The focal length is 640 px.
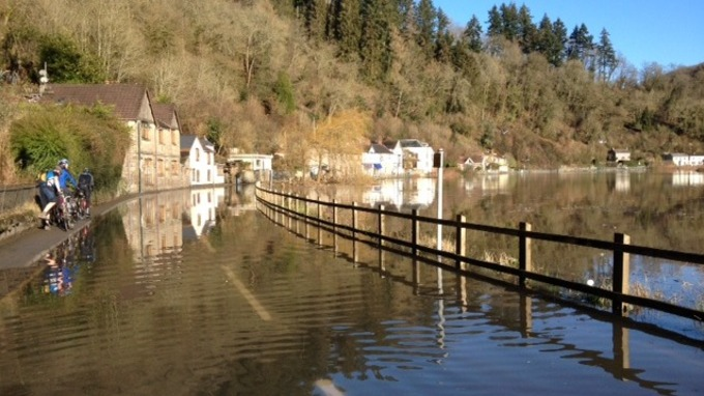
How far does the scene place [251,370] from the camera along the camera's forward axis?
5910 millimetres

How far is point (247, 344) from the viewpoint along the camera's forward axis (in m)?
6.78

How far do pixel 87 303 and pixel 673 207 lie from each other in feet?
106

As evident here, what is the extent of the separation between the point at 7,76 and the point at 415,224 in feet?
124

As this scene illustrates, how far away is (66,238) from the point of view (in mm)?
16969

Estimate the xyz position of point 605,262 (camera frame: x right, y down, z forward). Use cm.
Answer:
(610, 156, 1553)

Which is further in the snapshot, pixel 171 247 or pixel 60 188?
pixel 60 188

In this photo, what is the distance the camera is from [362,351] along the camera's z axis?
21.4 ft

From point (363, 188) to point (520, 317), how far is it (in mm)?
51042

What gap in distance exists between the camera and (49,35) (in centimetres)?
4931

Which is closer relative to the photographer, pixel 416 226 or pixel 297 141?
pixel 416 226

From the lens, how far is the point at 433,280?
1074cm

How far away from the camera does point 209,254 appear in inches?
551

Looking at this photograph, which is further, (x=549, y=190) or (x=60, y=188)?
(x=549, y=190)

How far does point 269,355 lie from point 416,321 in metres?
2.12

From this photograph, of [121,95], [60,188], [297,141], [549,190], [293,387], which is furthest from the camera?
[297,141]

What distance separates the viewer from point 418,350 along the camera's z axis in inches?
257

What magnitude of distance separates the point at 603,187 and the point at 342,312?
5859 centimetres

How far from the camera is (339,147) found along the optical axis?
61625 mm

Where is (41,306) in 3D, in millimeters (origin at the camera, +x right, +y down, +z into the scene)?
(-4250, 1483, 8828)

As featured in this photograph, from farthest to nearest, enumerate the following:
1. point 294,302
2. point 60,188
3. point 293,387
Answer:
point 60,188 > point 294,302 > point 293,387

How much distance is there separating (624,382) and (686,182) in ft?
241

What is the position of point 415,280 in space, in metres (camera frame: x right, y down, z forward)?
(1.06, 1.37, 10.73)
